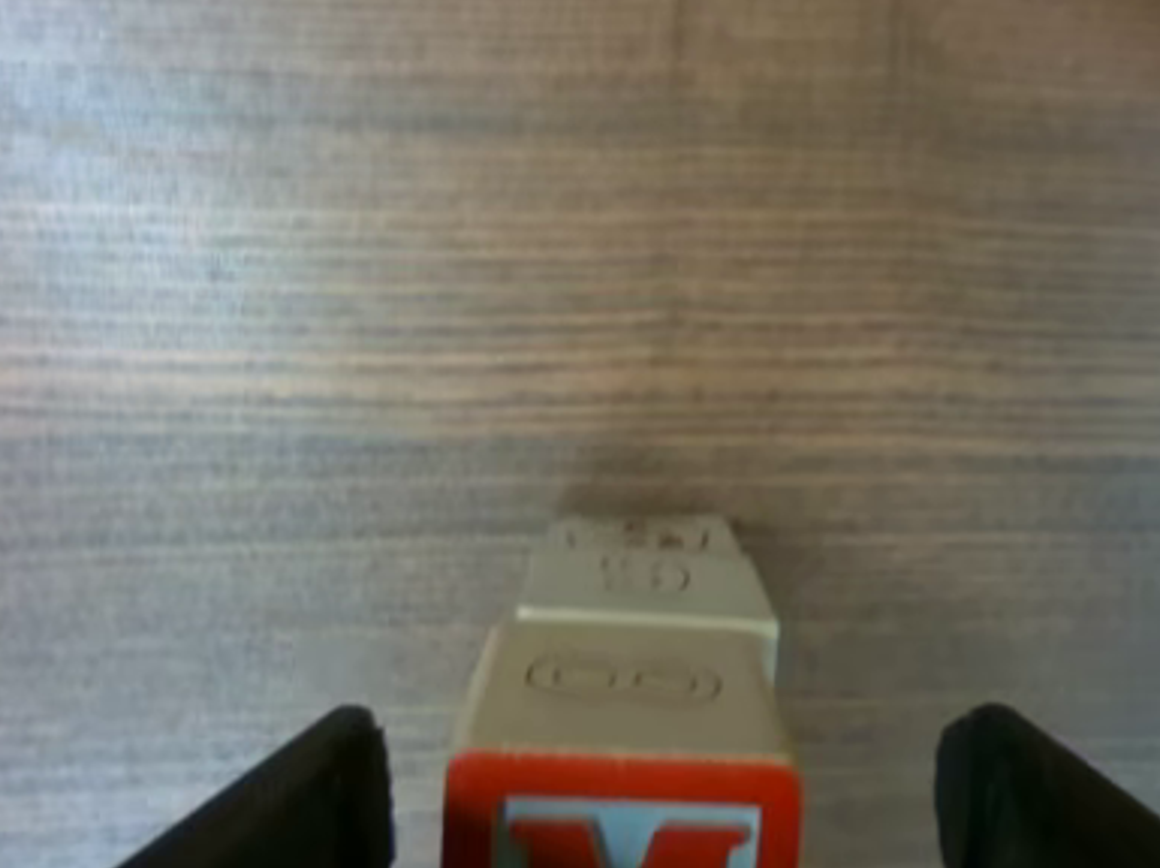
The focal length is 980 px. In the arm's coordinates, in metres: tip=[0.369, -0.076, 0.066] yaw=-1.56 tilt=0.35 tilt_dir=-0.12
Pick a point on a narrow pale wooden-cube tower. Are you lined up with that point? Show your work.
Narrow pale wooden-cube tower: pixel (622, 788)
Where the gripper would land: (670, 758)
Error right in the picture ≈ -0.004 m
Error up in the picture ≈ 0.003 m
Picture right, in the arm's axes = (cos(yaw), sin(yaw)) = (cos(-1.56), sin(-1.56)) = (0.011, -1.000)
Picture up, in the arm's axes = (-sin(yaw), cos(yaw)) = (1.000, 0.011)
Move = error right × picture right + error up × picture up = -0.004 × (0.011, -1.000) + 0.003 × (1.000, 0.011) = (0.003, 0.004) m
Target = tip + move = (0.369, -0.076) + (0.003, 0.004) = (0.372, -0.072) m
Distance to move = √(0.003² + 0.004²) = 0.005 m
Lined up (within 0.02 m)? 0.005 < 0.02, so yes
